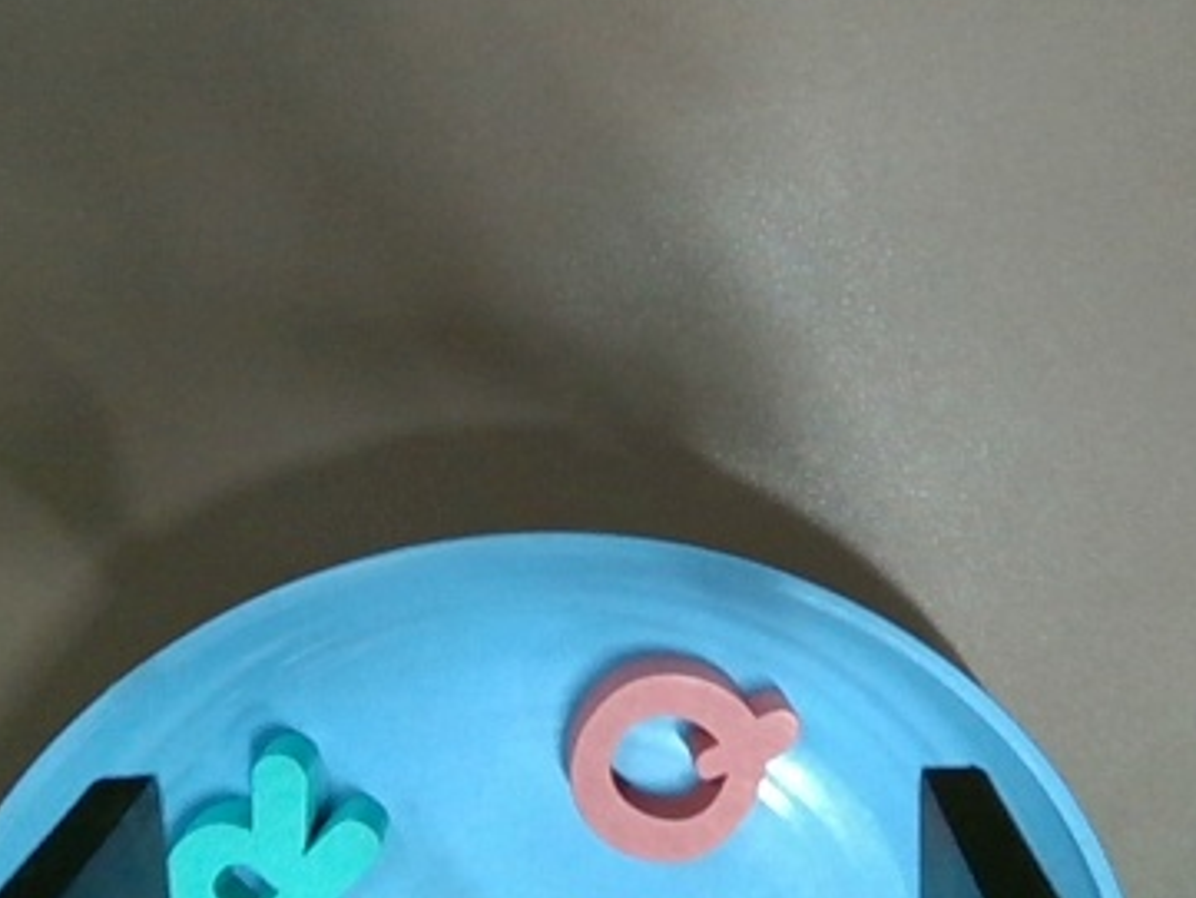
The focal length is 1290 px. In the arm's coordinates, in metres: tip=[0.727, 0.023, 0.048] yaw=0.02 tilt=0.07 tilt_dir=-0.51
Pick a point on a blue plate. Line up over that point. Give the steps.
Blue plate: pixel (889, 667)
Where the gripper would land: (543, 652)
Error right in the image ≈ 0.053 m
Error up in the image ≈ 0.001 m
Image right, in the arm's axes = (cos(yaw), sin(yaw)) = (cos(0.02), sin(0.02)) = (1.000, 0.020)
Image up, in the arm's axes = (-sin(yaw), cos(yaw)) = (-0.020, 1.000)
Move = error right × image right + error up × image up = 0.053 × (1.000, 0.020) + 0.001 × (-0.020, 1.000) = (0.053, 0.002) m
Target = tip + move = (0.727, 0.023) + (0.053, 0.002) = (0.780, 0.025) m
Length of the move = √(0.053² + 0.002²) = 0.053 m
Lined up already (within 0.02 m)? 0.053 ≥ 0.02, so no
